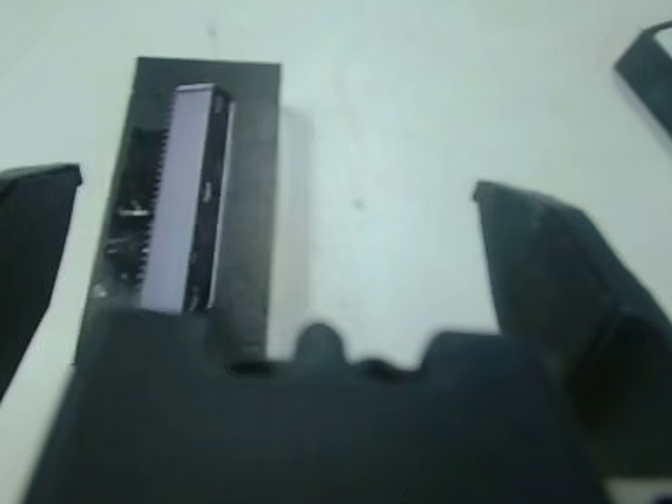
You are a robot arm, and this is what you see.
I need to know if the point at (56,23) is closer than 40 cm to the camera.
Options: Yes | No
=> Yes
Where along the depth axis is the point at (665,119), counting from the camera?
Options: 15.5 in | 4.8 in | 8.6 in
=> 8.6 in
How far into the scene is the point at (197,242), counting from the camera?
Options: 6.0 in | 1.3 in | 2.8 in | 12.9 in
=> 6.0 in
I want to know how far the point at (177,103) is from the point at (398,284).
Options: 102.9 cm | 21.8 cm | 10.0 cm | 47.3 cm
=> 10.0 cm
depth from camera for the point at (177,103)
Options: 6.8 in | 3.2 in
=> 6.8 in
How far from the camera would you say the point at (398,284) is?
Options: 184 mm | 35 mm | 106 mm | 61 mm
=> 184 mm
